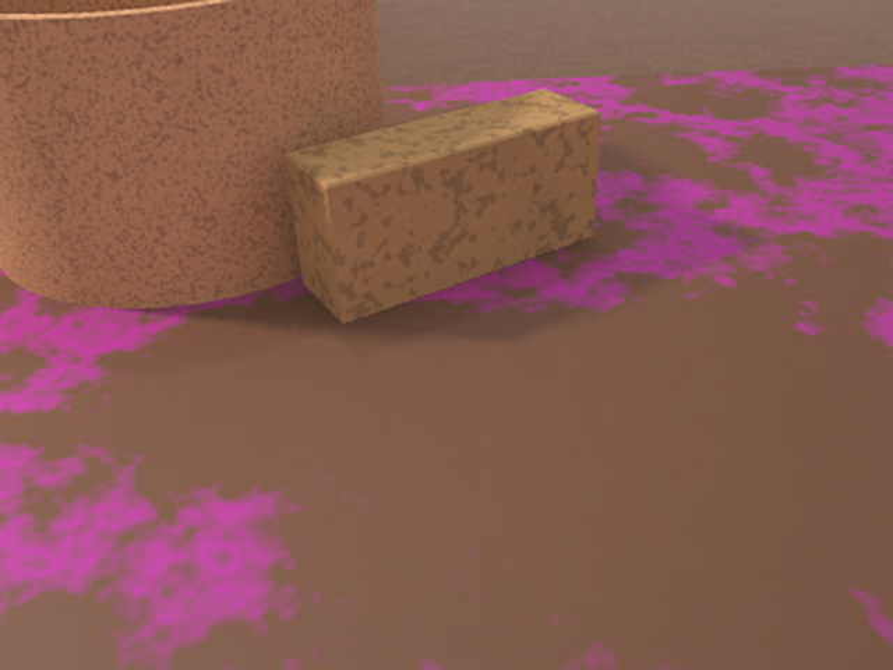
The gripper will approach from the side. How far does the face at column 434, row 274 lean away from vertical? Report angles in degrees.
Approximately 0 degrees
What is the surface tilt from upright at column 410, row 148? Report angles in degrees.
Approximately 90 degrees
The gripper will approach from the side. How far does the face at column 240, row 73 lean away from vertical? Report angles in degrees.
Approximately 0 degrees
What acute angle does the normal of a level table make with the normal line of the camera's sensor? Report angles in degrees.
Approximately 56 degrees
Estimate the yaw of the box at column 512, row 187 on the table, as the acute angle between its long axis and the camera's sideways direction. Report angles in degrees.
Approximately 32 degrees
